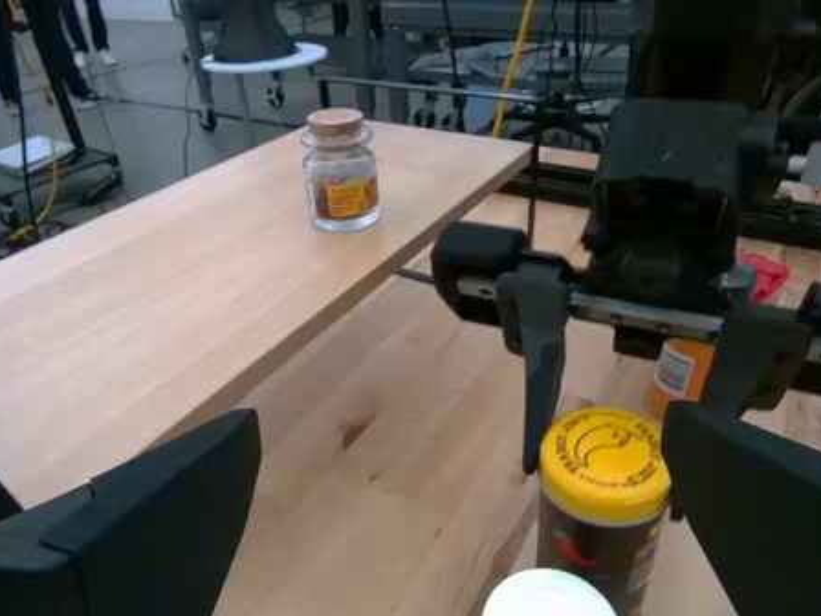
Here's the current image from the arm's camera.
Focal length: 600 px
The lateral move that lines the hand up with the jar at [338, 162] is 0.05 metres left.
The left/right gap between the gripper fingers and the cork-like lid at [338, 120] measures 0.05 metres left.
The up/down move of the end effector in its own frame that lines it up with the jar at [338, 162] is 0.03 metres up.
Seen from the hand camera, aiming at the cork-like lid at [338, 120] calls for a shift up.
